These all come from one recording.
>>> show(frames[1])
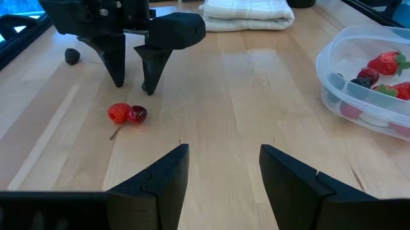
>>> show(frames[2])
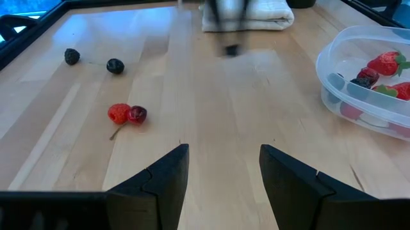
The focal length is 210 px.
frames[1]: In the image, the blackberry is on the left.
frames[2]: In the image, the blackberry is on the left.
